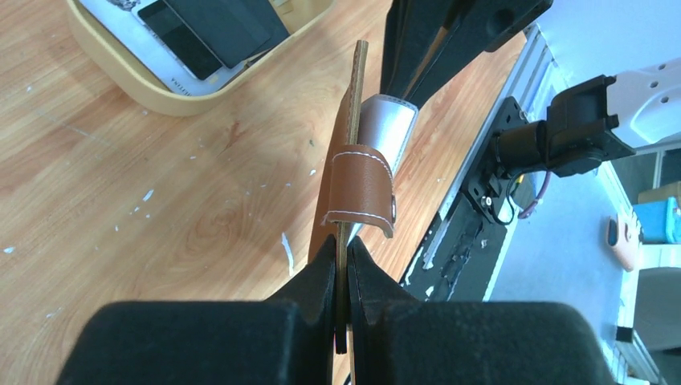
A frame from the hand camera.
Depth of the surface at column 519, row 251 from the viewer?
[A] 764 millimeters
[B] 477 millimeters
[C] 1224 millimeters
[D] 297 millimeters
B
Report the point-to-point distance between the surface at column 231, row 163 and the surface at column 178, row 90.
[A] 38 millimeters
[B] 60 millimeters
B
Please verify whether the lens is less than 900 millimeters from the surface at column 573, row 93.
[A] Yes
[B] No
A
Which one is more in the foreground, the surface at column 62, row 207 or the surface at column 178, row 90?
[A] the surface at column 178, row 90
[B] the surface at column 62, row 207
B
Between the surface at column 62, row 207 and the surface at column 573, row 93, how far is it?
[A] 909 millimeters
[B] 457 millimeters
B
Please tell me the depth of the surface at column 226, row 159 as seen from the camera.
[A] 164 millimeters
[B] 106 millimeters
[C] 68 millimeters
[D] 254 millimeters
D
